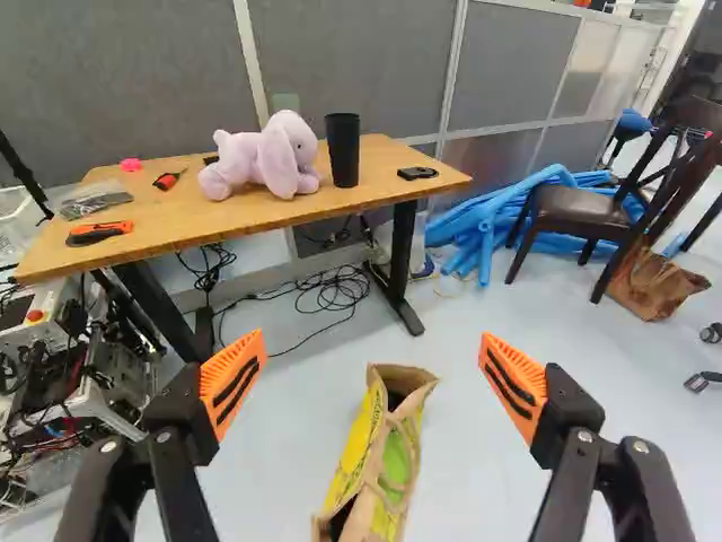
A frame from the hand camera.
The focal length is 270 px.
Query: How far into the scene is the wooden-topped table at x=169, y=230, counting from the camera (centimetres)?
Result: 55.6
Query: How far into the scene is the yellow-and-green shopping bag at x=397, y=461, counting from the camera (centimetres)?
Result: 69.0
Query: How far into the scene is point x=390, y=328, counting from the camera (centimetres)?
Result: 125.9
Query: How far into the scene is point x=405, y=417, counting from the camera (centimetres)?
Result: 71.3
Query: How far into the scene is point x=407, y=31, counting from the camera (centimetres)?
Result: 108.2
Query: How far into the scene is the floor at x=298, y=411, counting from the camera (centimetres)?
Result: 96.6
